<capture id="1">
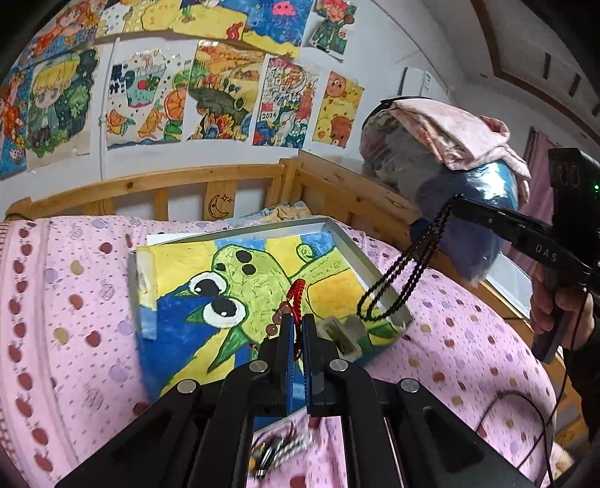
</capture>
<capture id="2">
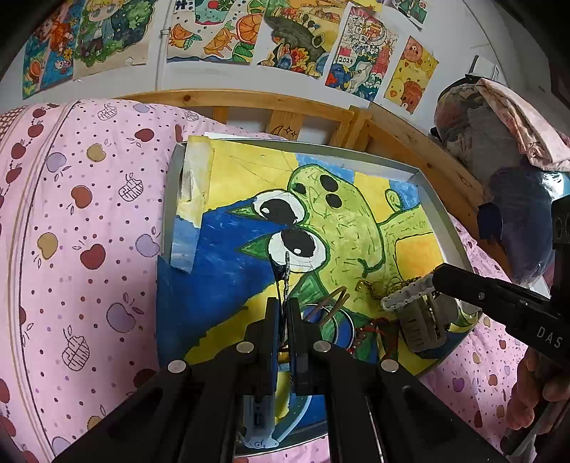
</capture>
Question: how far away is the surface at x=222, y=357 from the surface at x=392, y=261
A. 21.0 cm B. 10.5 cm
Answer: A.

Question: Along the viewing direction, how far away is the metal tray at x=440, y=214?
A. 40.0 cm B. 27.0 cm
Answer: B.

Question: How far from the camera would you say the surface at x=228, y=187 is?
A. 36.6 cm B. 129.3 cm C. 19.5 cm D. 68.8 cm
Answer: C.

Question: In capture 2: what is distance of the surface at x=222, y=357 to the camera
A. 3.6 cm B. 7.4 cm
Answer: B.

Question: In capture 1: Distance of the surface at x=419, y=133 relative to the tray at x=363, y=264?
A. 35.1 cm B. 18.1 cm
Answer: A.

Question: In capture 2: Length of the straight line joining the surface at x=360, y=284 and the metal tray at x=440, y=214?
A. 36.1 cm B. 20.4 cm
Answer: B.

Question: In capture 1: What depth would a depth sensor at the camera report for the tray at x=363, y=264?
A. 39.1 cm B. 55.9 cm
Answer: A.

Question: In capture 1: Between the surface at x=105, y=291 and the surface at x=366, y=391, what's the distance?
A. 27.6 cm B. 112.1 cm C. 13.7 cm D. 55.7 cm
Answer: A.

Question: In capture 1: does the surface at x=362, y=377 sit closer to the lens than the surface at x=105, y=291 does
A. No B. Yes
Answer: B.

